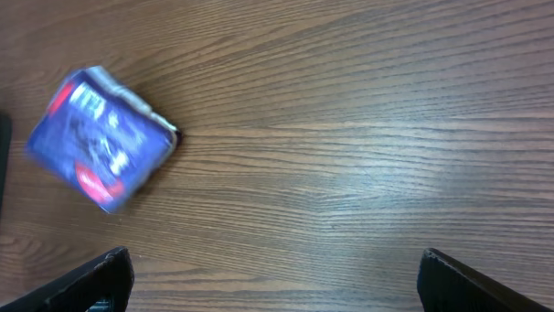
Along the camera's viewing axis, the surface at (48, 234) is 445 mm out.
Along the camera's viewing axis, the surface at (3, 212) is 495 mm out.
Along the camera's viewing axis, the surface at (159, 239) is 369 mm out.
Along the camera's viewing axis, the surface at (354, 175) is 294 mm out.
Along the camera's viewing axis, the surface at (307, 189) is 309 mm out.
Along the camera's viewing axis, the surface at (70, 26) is 498 mm out.
